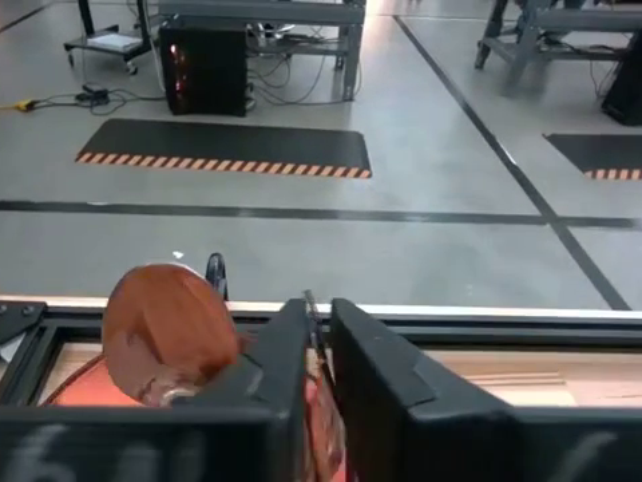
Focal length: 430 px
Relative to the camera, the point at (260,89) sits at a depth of 3.01 metres.
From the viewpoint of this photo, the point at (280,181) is 2.13 metres away.
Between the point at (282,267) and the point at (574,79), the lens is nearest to the point at (282,267).
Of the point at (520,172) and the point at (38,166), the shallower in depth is the point at (38,166).
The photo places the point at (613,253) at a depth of 1.92 metres.
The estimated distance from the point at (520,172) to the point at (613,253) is 0.66 metres.
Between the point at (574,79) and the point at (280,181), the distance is 2.89 metres.
